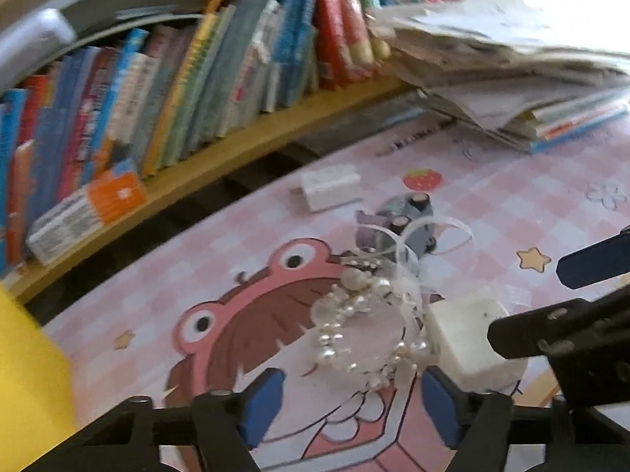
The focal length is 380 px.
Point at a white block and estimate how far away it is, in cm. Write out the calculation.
Location: (329, 186)
Edge pixels: (303, 192), (360, 182)
Size in the image = √((360 − 303)² + (192 − 182)²) = 58 px
Real size ≈ 5.2 cm
Depth = focal length × real size ÷ size in the image = 380 × 5.2 ÷ 58 = 34.1 cm
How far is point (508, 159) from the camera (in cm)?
35.2
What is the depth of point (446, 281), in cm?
25.6
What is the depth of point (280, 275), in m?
0.291
